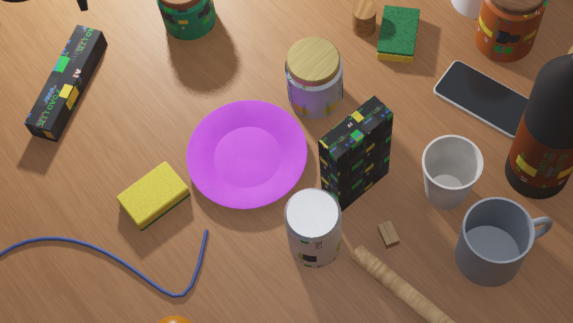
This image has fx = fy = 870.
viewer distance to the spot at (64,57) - 4.4 ft
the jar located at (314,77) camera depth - 3.9 ft
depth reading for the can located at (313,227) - 3.6 ft
